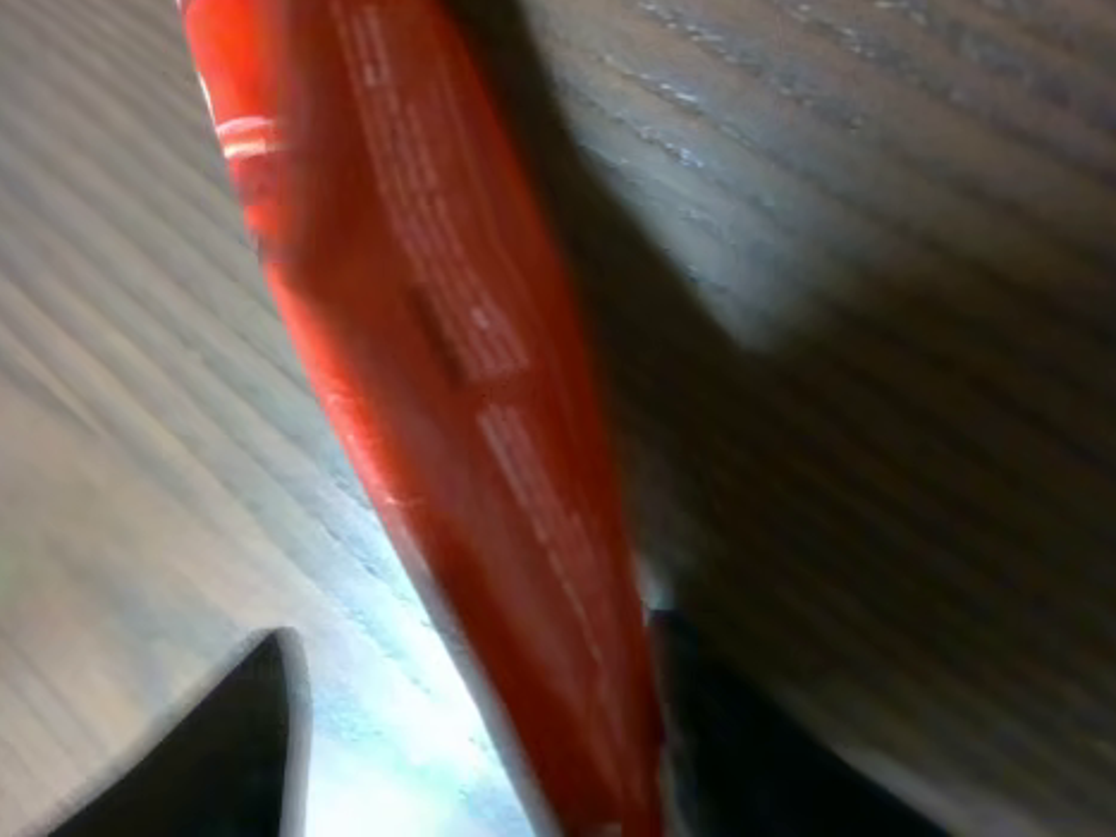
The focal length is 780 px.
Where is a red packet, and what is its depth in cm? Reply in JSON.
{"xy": [417, 283], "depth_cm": 7.4}
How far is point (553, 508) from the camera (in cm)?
7.7
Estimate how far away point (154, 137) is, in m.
0.113
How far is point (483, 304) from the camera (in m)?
0.075
